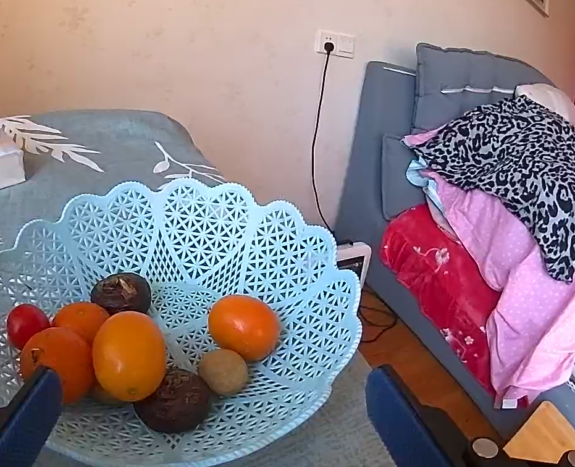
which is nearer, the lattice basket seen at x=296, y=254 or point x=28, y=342 point x=28, y=342
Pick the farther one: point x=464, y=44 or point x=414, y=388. point x=464, y=44
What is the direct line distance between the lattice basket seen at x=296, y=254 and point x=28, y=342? around 0.171 m
